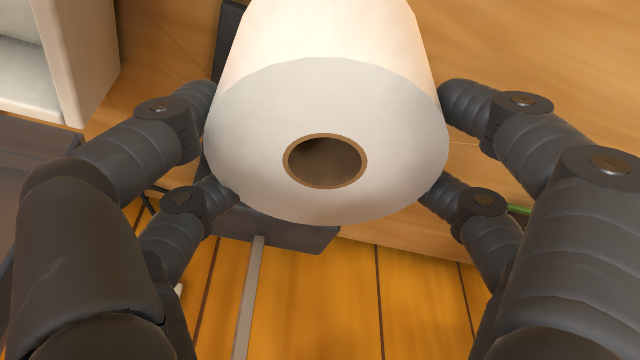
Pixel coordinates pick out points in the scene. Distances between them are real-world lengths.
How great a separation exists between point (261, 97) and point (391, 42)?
0.042 meters

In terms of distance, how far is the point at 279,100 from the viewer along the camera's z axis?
10.2 cm

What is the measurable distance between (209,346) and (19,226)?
369 mm

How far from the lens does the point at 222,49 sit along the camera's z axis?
26.2 cm

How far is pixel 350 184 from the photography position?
132mm

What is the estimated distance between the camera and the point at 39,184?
7.0 centimetres

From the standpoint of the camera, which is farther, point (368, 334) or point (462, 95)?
point (368, 334)

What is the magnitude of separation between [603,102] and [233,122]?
335 mm

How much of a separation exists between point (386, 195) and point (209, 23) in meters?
0.201

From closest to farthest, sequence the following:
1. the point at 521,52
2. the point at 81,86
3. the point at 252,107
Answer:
the point at 252,107 < the point at 81,86 < the point at 521,52

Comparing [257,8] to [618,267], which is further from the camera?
[257,8]

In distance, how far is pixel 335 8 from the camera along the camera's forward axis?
0.352 ft

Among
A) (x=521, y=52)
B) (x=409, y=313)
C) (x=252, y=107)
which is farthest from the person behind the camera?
(x=409, y=313)

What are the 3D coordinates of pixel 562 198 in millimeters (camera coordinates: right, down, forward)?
(45, 3, 66)

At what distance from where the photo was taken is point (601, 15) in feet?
0.795

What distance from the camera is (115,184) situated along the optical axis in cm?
8.2

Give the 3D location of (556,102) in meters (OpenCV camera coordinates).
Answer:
(0.204, -0.067, 0.302)

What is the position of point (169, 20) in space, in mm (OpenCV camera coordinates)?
(-110, -116, 256)

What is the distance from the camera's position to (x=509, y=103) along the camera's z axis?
98 millimetres

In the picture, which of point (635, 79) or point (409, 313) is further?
point (409, 313)

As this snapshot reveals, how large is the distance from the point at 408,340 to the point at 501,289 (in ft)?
1.371

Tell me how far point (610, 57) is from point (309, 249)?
32.3 centimetres

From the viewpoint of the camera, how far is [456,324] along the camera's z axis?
0.507 meters
